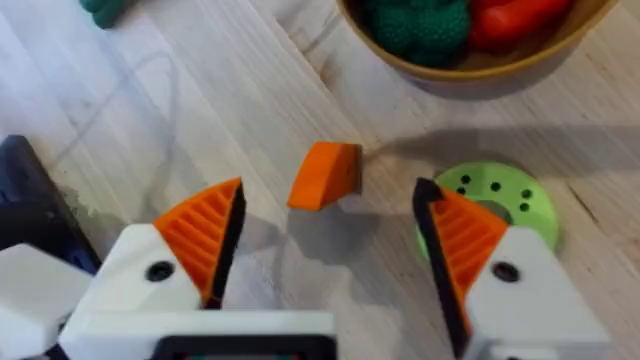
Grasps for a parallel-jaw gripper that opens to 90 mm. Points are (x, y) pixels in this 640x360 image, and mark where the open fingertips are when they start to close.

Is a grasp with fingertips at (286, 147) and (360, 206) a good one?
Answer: Yes

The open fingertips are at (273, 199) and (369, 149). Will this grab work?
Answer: Yes

